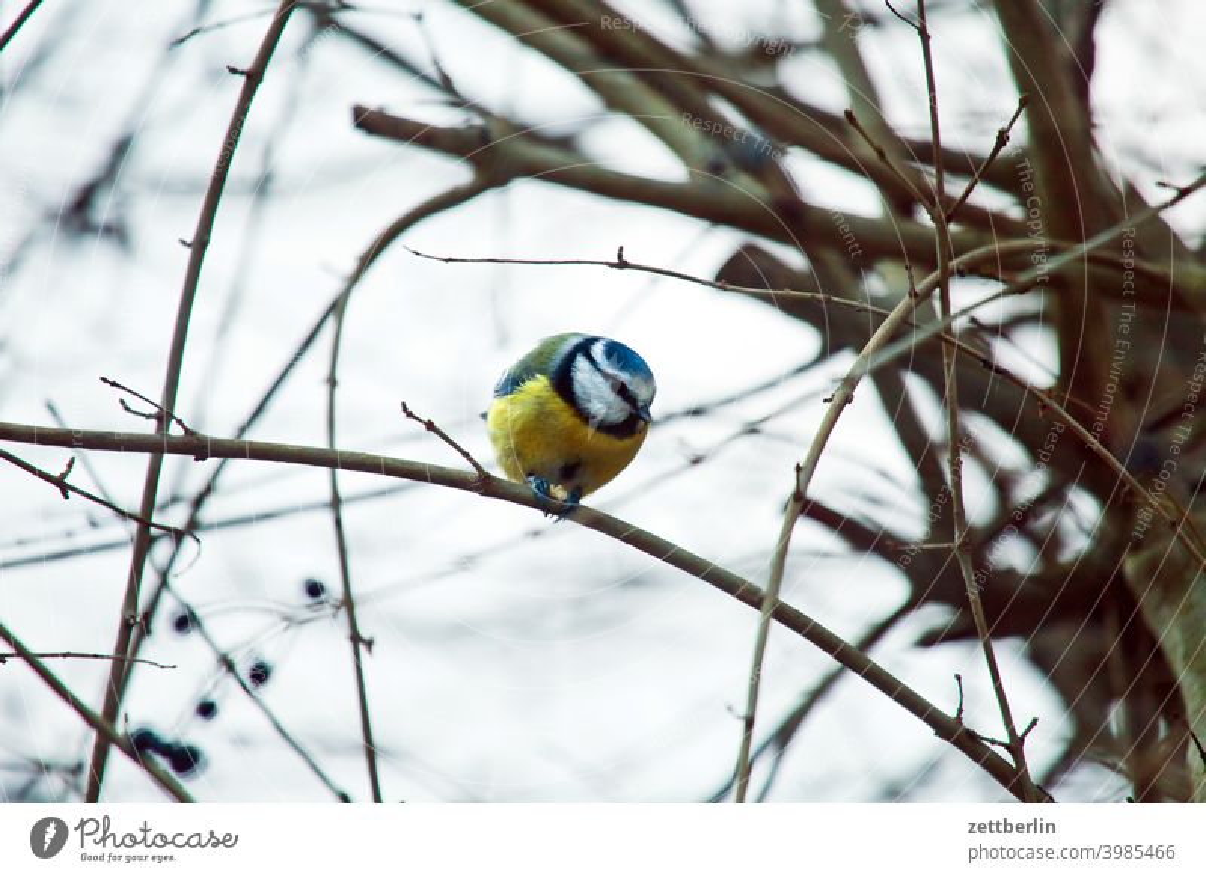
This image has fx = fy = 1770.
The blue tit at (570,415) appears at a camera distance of 66.5 cm.
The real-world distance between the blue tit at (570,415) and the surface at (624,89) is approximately 12.3 cm.
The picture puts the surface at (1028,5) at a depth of 62.4 cm.
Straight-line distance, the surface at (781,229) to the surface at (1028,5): 11.7 cm.
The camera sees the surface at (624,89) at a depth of 65.8 cm.
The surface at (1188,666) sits 60.3 cm from the camera.
